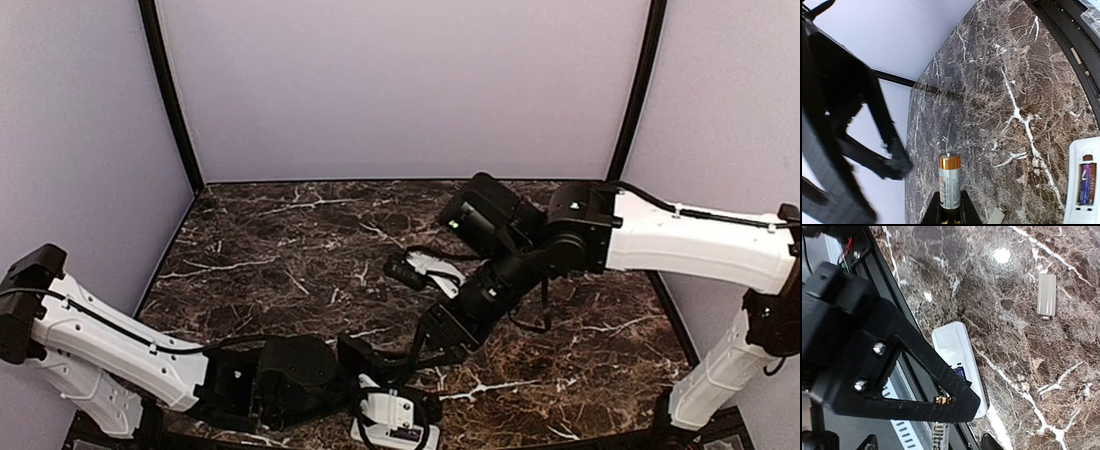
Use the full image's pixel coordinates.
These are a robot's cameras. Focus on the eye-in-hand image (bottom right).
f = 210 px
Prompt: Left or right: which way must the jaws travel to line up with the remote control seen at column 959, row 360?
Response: right

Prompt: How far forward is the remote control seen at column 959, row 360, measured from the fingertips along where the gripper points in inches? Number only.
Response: 6.4

